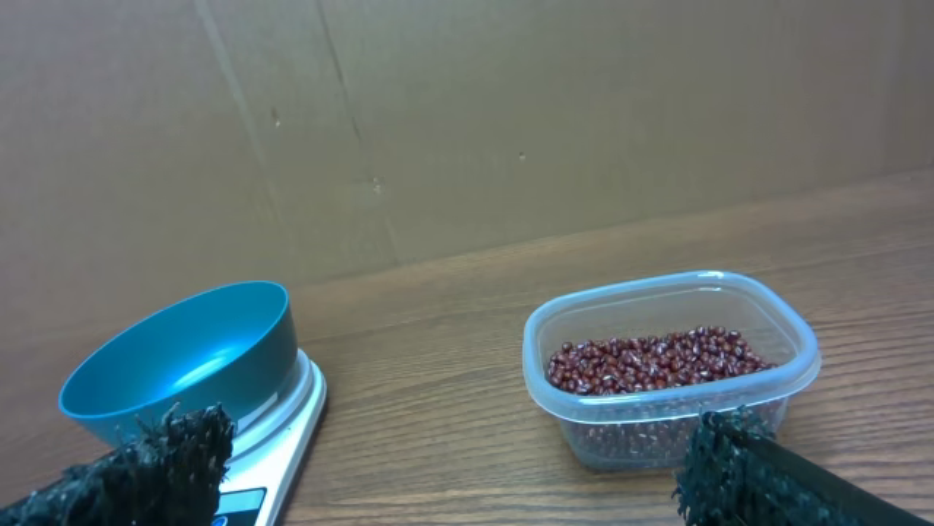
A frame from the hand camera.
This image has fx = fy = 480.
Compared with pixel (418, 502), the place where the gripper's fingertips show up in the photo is higher.
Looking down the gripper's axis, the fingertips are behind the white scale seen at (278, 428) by 20 cm.
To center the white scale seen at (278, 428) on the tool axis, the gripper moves 14 cm left and 19 cm down.
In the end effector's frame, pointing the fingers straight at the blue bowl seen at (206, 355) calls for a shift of 24 cm left and 19 cm down.
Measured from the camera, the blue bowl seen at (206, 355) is 43 cm away.
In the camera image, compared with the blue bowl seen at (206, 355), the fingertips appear lower.
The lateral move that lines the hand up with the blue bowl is 24 cm left.
